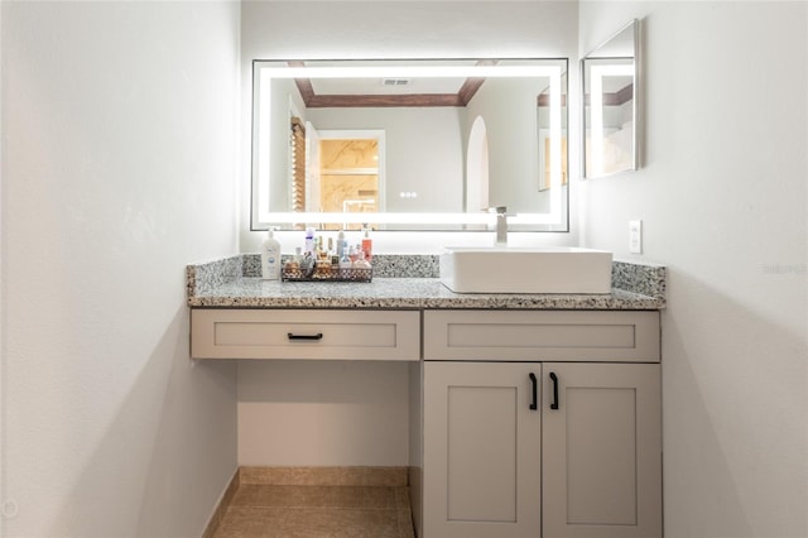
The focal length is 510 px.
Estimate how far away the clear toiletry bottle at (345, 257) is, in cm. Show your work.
Edges: (345, 240), (345, 279)
Actual span ~ 15.2 cm
Span in the image = 279 - 240 = 39 px
Distance = focal length * actual span / span in the image = 510 * 15.2 / 39 = 198.8 cm
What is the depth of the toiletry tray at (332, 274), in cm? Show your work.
Edges: (281, 273), (372, 275)
Actual span ~ 35.1 cm
Span in the image = sqrt((372 - 281)**2 + (275 - 273)**2) = 91 px
Distance = focal length * actual span / span in the image = 510 * 35.1 / 91 = 196.7 cm
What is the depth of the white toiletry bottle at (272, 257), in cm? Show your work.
Edges: (271, 227), (271, 280)
Actual span ~ 20.6 cm
Span in the image = 280 - 227 = 53 px
Distance = focal length * actual span / span in the image = 510 * 20.6 / 53 = 198.2 cm
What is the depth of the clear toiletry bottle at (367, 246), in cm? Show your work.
Edges: (367, 224), (367, 261)
Actual span ~ 14.8 cm
Span in the image = 261 - 224 = 37 px
Distance = focal length * actual span / span in the image = 510 * 14.8 / 37 = 204.0 cm
